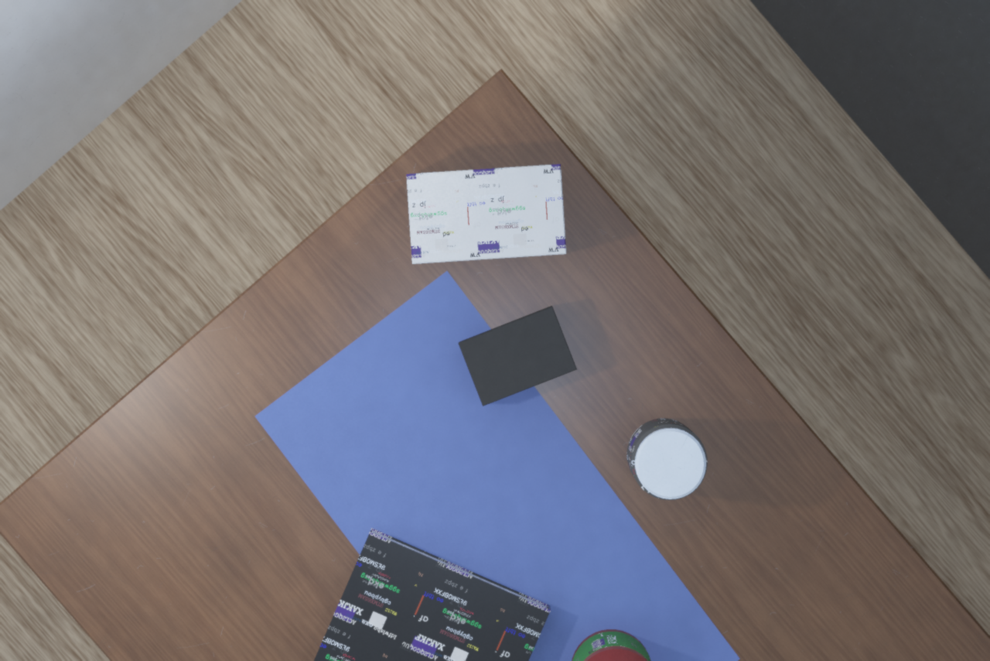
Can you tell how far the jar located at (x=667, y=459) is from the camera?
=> ~2.17 meters
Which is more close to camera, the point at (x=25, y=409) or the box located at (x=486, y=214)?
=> The box located at (x=486, y=214)
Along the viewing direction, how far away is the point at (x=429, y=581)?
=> ~2.25 meters
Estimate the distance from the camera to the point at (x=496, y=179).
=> ~2.20 meters
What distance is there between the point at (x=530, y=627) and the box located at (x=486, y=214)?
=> ~0.34 meters
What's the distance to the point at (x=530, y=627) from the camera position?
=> ~2.25 meters
